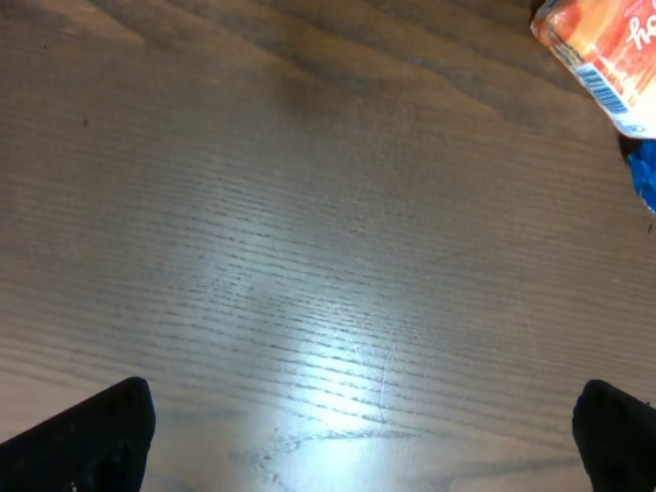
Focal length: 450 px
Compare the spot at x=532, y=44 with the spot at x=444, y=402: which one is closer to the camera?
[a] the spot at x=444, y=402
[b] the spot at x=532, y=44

[b]

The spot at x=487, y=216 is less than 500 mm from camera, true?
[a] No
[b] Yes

[b]

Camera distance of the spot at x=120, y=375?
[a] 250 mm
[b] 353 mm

[a]

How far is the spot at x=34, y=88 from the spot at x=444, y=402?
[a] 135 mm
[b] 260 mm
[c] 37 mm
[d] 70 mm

[b]

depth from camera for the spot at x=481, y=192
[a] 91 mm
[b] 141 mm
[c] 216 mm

[c]

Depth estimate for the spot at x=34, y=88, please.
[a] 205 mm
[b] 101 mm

[a]

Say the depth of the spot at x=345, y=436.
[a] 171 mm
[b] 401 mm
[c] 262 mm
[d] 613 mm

[c]

